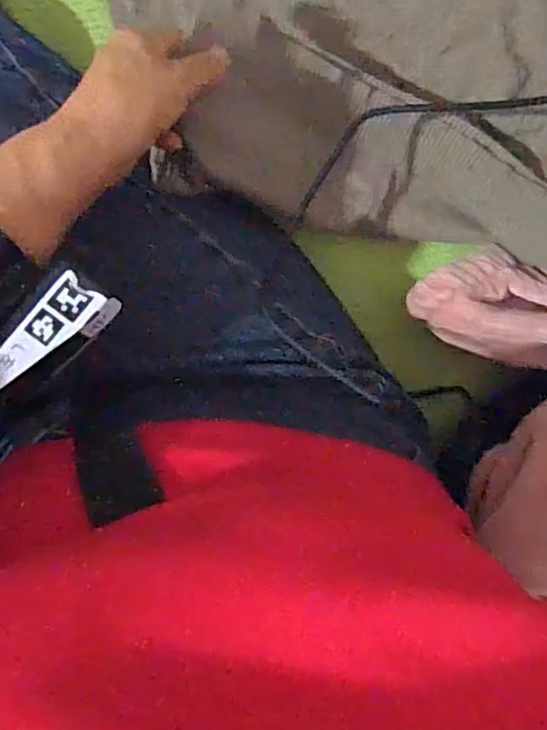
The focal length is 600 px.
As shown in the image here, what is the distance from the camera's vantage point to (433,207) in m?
0.428

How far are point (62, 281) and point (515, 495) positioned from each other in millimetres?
305

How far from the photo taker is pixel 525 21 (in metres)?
0.409

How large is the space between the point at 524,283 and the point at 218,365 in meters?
0.223

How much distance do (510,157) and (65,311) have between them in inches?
12.35

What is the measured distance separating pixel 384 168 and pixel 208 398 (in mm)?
215

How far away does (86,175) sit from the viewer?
0.279m

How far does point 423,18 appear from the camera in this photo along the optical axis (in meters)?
0.412

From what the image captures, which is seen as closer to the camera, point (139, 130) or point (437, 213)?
point (139, 130)

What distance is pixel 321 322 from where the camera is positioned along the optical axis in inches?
15.43

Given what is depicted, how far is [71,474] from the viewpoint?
275 millimetres

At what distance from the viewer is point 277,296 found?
1.265ft

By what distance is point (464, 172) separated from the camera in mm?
413

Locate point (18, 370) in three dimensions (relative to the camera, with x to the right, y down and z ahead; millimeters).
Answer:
(-113, -1, 276)

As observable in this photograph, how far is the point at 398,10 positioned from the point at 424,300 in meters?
0.222

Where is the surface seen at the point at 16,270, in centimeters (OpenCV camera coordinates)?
(-11.5, -4.5, 27.2)

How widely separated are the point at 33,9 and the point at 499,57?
13.78 inches

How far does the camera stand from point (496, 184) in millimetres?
408

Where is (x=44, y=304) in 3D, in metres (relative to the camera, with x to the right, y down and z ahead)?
(-0.103, -0.030, 0.274)
